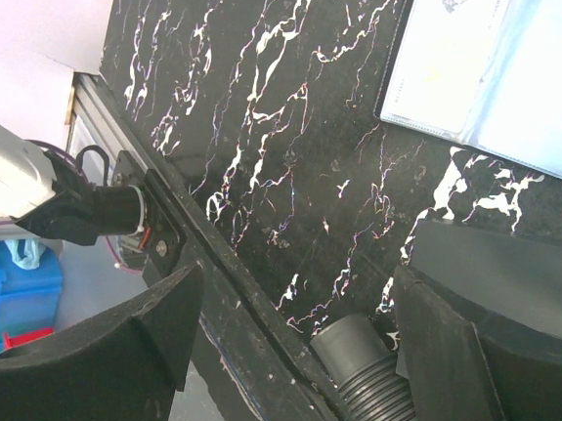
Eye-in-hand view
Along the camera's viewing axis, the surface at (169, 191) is 519 millimetres out.
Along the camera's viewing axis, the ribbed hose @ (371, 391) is 260 millimetres out.
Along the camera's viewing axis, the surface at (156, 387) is 102 millimetres out.
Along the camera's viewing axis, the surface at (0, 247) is 804 millimetres out.
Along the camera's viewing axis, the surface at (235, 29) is 415 millimetres out.
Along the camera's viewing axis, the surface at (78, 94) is 743 millimetres out.
